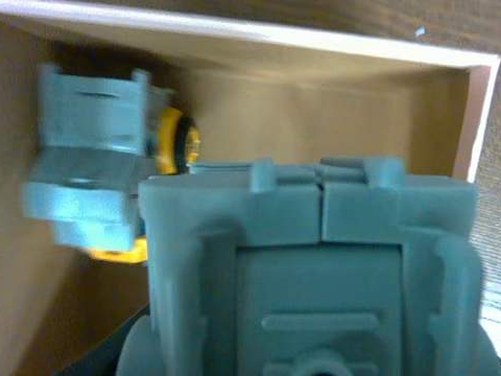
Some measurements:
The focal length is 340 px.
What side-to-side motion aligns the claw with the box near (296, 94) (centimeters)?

1.1 right

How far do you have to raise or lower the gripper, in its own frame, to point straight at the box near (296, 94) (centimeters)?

3.7 up

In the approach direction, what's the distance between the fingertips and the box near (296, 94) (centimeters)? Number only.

13.9

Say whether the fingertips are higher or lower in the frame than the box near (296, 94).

lower

